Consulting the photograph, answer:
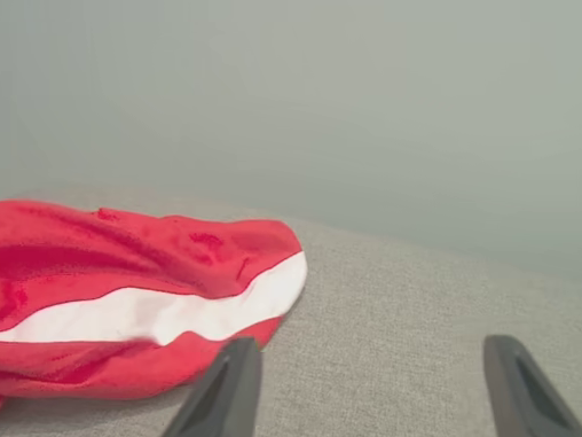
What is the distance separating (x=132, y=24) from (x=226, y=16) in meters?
0.117

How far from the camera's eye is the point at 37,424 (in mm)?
246

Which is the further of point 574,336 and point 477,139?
point 477,139

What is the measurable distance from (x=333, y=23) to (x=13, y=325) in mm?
540

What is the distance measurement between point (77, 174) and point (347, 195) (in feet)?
1.224

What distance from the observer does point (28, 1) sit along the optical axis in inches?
29.82

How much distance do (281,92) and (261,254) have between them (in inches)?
16.48

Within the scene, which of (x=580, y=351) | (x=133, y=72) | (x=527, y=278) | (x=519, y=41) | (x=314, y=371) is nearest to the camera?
(x=314, y=371)

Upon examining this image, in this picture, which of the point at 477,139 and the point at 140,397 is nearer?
the point at 140,397

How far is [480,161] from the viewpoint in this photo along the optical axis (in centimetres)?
72.2

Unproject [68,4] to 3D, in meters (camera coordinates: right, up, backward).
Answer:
(-0.262, 0.254, -0.747)

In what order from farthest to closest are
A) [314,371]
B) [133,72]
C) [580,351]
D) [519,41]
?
[133,72] > [519,41] > [580,351] > [314,371]

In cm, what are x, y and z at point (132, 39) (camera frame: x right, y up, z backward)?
(-18.9, 21.5, -74.9)

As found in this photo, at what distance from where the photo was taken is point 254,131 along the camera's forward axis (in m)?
0.766

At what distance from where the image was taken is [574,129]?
68.2 cm

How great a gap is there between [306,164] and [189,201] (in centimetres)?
30.0

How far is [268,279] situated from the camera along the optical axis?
0.342 metres

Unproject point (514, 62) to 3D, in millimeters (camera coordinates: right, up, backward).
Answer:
(267, 187, -668)

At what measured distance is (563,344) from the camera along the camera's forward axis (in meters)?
0.342

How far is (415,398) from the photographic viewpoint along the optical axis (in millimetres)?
276

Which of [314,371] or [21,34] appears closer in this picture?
[314,371]

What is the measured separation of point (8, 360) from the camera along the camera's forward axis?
8.87 inches

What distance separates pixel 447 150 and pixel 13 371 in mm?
600
